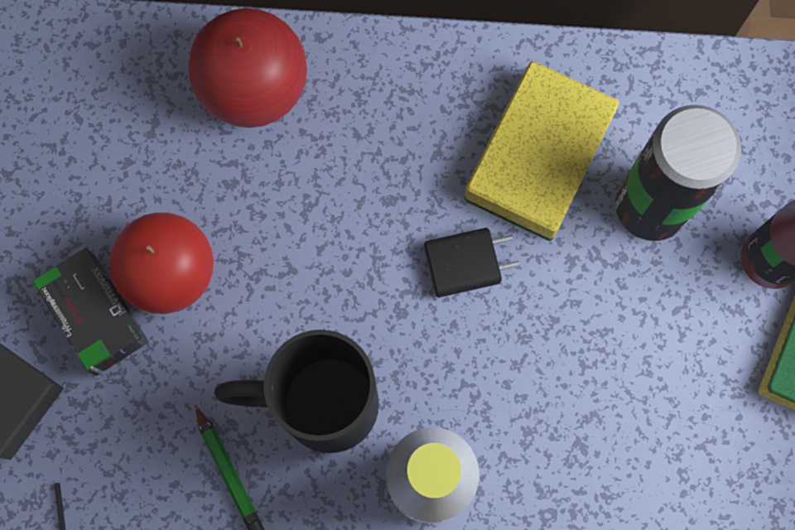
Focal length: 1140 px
<question>So which is further, the plug @ column 464, row 262 or the can @ column 677, row 171? Return JSON.</question>
<answer>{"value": "plug"}</answer>
<question>distance from camera to the surface at column 388, row 450? Measure in cm. Return JSON.</question>
<answer>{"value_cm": 77.3}</answer>
<question>The sponge @ column 541, row 151 to the can @ column 677, row 171, how far? Measure in cm. Return JSON.</question>
<answer>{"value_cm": 13.3}</answer>
<question>How far is the pencil @ column 228, row 472 from where the picture was taken? Measure in cm. Return JSON.</question>
<answer>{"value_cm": 76.0}</answer>
<question>Depth estimate for the sponge @ column 541, row 151, please. Measure in cm. Return JSON.</question>
<answer>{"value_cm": 79.0}</answer>
<question>Measure how far the plug @ column 464, row 262 and the pencil @ column 228, row 472 are from each other. Measure in cm. Return JSON.</question>
<answer>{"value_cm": 21.4}</answer>
<question>Which is the more faraway one, the surface at column 388, row 464 or the surface at column 561, row 79? Return JSON.</question>
<answer>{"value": "surface at column 561, row 79"}</answer>
<question>Range to the surface at column 103, row 127? Measure in cm. Return JSON.</question>
<answer>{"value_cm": 82.7}</answer>
